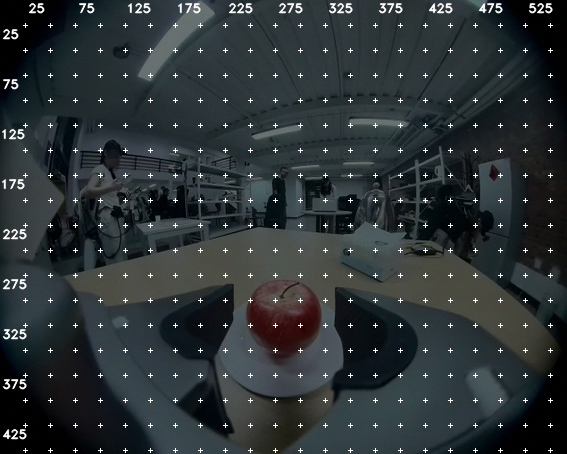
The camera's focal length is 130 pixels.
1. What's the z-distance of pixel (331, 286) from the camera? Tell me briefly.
The camera is separated from pixel (331, 286) by 0.8ft.
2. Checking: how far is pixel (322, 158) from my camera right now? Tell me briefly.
Pixel (322, 158) lies at roughly 15.3ft from the camera.
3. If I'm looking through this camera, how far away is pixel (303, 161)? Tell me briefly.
The range from the camera to pixel (303, 161) is 16.3ft.
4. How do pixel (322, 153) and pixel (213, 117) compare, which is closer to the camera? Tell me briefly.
Weighing pixel (322, 153) against pixel (213, 117) for camera distance, the nearer is pixel (213, 117).
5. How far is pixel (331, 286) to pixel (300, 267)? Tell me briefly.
Measured in 3D, the distance from pixel (331, 286) to pixel (300, 267) is 0.3ft.
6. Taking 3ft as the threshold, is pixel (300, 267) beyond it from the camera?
No.
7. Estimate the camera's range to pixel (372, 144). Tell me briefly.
Pixel (372, 144) lies at roughly 10.5ft from the camera.
